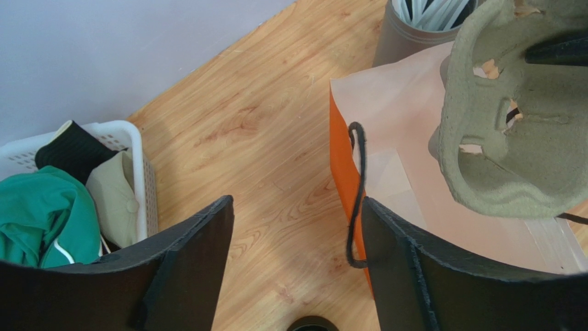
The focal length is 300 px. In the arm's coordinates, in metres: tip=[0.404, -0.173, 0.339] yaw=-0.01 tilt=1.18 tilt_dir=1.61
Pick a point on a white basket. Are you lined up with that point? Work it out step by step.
White basket: at (117, 134)
Going straight down, the gripper lands at: (321, 244)
Offset right in the image ≈ -0.291 m
Offset up in the image ≈ 0.148 m
Image right, in the arm's axes = (cos(yaw), sin(yaw)) = (cos(-0.01), sin(-0.01)) = (1.000, -0.010)
Image up, in the arm's axes = (-sin(yaw), cos(yaw)) = (0.010, 1.000)
Move = offset right × image right + offset up × image up = -0.291 × (1.000, -0.010) + 0.148 × (0.010, 1.000) = (-0.290, 0.151) m
Goal = tip + move = (0.404, -0.173) + (-0.290, 0.151) = (0.114, -0.022) m
Length of the move = √((-0.290)² + 0.151²) = 0.327 m
Lined up (within 0.02 m)? 0.327 ≥ 0.02, so no
